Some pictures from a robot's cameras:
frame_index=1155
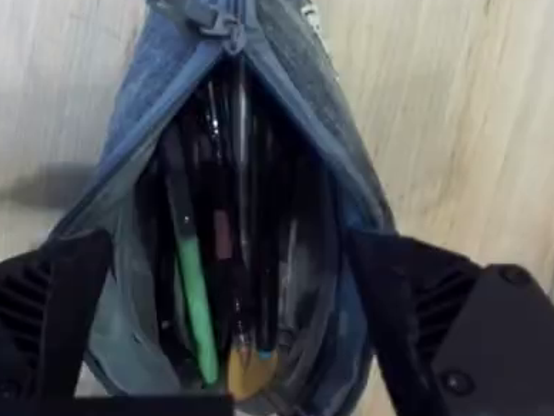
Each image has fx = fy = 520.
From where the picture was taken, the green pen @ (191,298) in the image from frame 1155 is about 24.9 cm away.
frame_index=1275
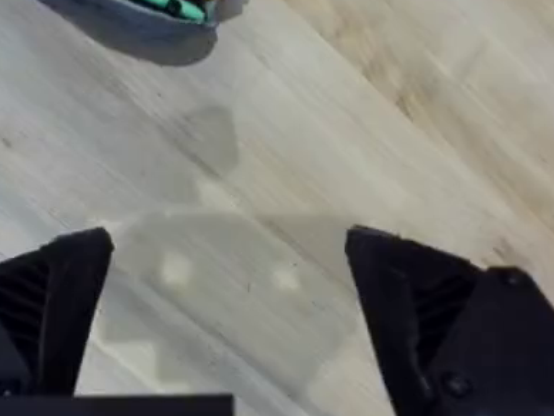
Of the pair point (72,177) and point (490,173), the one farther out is point (490,173).
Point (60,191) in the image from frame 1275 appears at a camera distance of 35.6 cm.
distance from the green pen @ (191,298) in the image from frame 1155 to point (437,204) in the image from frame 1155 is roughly 15.8 cm
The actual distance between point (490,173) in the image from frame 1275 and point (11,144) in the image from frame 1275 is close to 36.5 cm.
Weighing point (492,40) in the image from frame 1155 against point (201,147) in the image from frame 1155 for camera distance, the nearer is point (201,147) in the image from frame 1155.
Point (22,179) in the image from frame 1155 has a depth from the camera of 25.7 cm.
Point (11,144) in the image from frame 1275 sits 34.7 cm from the camera.
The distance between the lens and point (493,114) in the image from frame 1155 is 31.8 cm.
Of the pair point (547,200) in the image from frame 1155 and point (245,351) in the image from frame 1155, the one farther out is point (547,200) in the image from frame 1155.
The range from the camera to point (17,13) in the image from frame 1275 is 34.6 cm.
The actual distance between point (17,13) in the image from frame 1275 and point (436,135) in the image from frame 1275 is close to 32.3 cm.
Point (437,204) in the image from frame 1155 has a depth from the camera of 31.7 cm.
